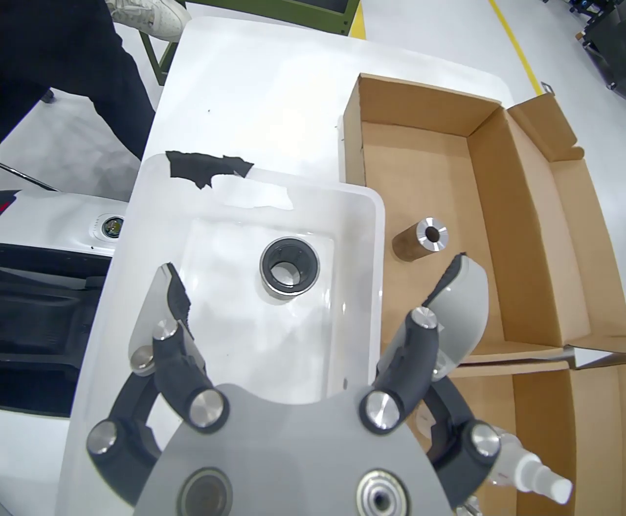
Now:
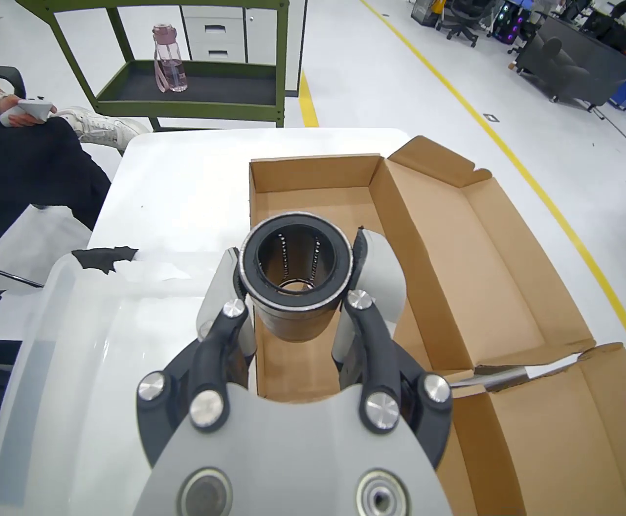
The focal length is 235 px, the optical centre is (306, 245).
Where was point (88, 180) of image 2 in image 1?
[120, 71]
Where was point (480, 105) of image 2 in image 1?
[539, 71]
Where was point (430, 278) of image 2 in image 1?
[535, 253]
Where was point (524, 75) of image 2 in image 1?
[588, 50]
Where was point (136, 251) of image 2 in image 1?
[251, 166]
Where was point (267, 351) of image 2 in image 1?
hidden
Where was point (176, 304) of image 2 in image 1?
[258, 234]
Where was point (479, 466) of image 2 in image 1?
[534, 427]
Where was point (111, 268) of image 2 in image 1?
[208, 183]
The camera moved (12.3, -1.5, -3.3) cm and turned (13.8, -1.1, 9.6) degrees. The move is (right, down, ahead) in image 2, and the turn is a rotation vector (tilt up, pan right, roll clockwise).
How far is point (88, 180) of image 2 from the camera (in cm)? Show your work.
Match in image 1: (120, 71)
Lens distortion: too large to triangulate
Depth ≈ 57.1 cm
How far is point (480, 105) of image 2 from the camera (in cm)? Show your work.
Match in image 1: (539, 71)
Lens distortion: too large to triangulate
Depth ≈ 175.7 cm
